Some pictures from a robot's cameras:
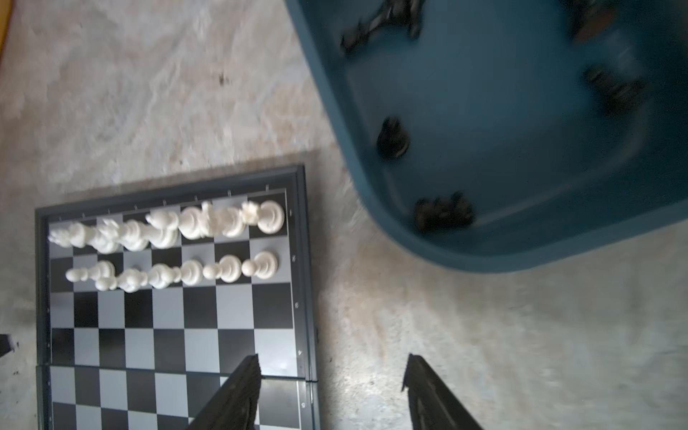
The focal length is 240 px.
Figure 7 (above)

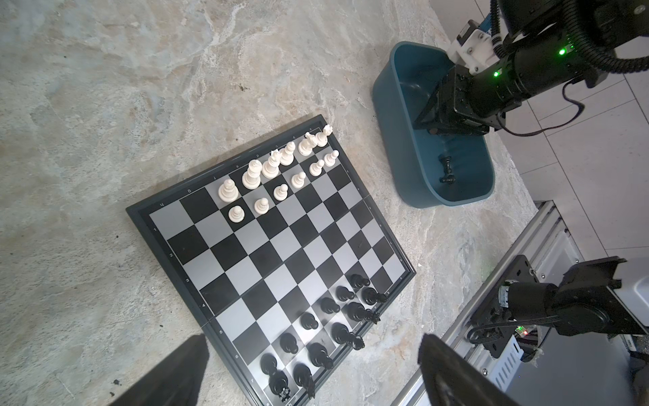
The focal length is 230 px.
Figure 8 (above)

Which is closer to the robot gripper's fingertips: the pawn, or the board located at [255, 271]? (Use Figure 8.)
board

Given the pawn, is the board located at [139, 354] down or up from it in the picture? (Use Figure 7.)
down

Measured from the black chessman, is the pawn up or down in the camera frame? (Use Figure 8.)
up

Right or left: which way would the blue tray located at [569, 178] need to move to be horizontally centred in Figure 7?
left

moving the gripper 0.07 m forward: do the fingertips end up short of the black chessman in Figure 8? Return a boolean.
True

